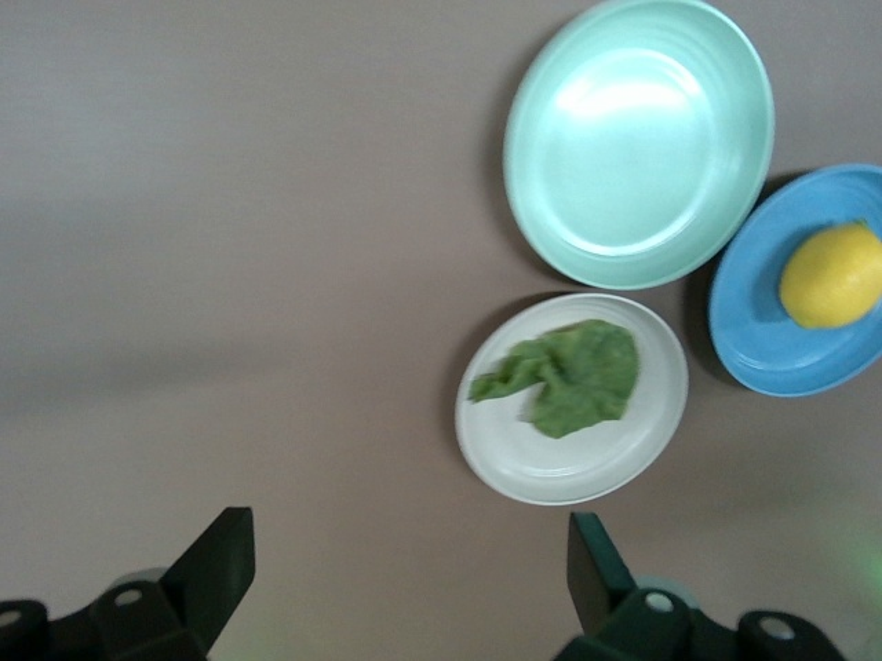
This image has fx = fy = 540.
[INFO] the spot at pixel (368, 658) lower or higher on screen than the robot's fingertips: lower
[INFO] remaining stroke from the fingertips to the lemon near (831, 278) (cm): 25.0
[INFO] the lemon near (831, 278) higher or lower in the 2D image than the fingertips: higher
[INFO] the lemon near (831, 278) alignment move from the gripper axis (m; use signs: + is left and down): -0.306, -0.085
